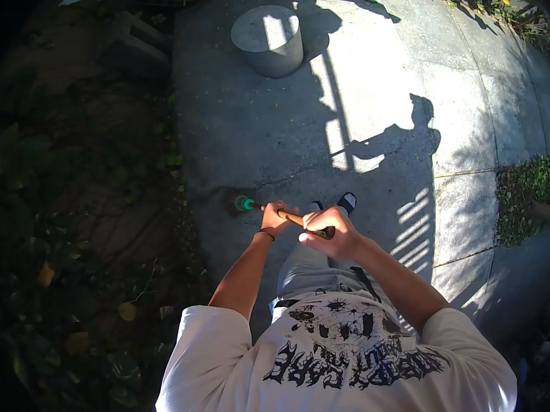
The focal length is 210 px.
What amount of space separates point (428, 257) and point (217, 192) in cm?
167.6

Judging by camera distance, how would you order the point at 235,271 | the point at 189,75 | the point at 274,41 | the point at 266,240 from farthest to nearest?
the point at 189,75
the point at 274,41
the point at 266,240
the point at 235,271

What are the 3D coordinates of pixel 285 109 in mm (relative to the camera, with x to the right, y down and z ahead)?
(61, -658, 1335)

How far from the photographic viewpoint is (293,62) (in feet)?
3.639

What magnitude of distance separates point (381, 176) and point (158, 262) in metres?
1.594

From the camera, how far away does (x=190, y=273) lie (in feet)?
5.617

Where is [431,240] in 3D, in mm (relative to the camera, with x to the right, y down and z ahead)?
(1177, 260, 1262)

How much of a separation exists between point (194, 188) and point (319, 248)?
1422mm

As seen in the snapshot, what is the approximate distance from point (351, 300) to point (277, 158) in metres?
1.156

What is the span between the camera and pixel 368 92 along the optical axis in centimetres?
117.5

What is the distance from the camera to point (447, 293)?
1427mm

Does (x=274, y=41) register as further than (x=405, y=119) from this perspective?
No

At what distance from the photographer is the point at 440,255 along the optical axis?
141.5 cm

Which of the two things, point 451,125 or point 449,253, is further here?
point 449,253

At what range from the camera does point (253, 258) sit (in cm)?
50.1

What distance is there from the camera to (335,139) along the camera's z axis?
128.8 cm

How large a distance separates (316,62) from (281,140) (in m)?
0.641

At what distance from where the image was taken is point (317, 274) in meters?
0.621

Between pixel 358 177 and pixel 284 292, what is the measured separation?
990mm

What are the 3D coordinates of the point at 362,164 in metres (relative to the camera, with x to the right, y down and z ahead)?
(0.573, -0.275, 1.289)

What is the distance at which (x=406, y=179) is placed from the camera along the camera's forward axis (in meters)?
1.246

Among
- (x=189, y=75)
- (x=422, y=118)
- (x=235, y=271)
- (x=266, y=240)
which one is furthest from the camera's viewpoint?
(x=189, y=75)

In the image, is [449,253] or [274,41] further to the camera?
[449,253]
